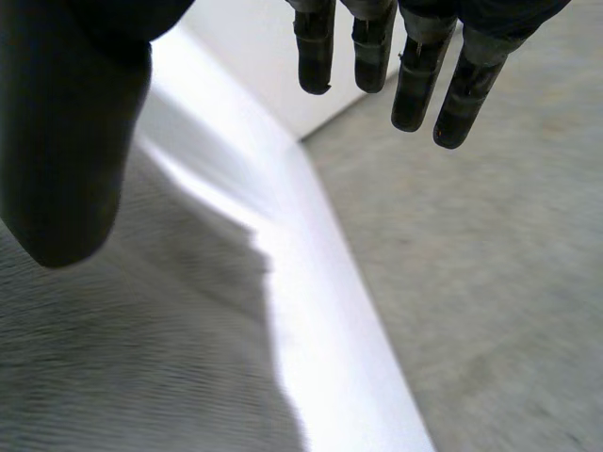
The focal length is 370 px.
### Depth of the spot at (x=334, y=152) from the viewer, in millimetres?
842 mm.

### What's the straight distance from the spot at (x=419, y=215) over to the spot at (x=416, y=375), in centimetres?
27.3 cm.

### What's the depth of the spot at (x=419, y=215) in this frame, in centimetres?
67.4 cm.

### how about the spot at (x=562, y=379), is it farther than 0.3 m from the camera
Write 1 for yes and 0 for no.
1

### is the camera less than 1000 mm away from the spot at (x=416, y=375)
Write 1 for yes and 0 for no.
1

